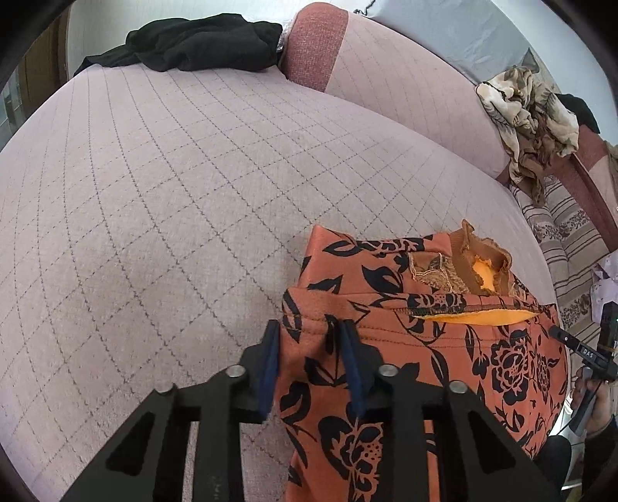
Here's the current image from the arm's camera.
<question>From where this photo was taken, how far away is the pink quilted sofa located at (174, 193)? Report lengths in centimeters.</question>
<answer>15.3</answer>
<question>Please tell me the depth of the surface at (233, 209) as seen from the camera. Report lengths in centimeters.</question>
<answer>16.4</answer>
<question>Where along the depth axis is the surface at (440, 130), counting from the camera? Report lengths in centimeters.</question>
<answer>45.5</answer>
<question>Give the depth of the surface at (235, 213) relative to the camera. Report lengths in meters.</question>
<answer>0.164</answer>
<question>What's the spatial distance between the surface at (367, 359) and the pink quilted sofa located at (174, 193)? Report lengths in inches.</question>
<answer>6.6</answer>
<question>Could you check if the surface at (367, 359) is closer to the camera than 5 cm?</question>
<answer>No.</answer>
